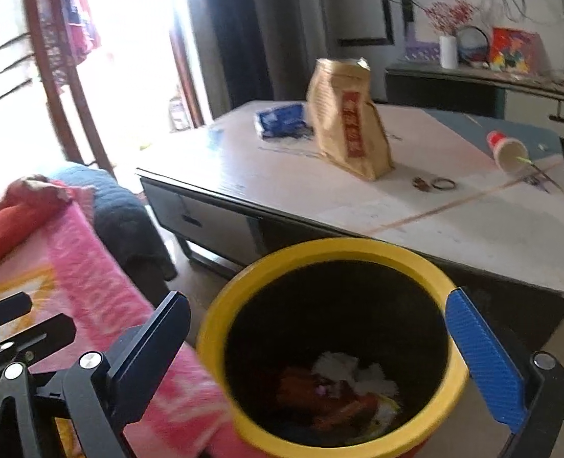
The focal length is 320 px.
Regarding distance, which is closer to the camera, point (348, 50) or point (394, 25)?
point (394, 25)

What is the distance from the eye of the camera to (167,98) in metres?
2.73

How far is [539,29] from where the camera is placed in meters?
1.08

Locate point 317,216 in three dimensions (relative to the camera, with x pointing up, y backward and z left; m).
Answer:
(0.024, -0.594, -0.068)

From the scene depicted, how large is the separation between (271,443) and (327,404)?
214 millimetres

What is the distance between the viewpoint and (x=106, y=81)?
2007mm

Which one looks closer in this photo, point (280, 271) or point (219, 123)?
point (280, 271)

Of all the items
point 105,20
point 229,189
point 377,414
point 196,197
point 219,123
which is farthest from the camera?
point 105,20

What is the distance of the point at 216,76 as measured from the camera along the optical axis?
5.589ft

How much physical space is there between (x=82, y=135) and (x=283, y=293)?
1.70 m

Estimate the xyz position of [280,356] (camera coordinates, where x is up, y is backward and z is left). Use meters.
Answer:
(-0.186, -0.434, 0.005)

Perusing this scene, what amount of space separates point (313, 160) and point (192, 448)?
0.71m

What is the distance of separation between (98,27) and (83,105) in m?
0.87

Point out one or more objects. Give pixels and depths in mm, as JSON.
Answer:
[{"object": "yellow-rimmed trash bin", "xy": [335, 345], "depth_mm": 476}, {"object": "low counter", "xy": [365, 192], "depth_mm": 623}, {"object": "tipped paper cup", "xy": [509, 151], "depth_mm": 541}, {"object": "coffee table", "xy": [468, 223], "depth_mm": 478}]

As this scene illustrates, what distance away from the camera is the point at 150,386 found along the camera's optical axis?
0.08 meters

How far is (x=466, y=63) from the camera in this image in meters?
1.50

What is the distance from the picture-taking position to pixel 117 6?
1.73 meters

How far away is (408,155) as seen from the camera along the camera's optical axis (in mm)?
709
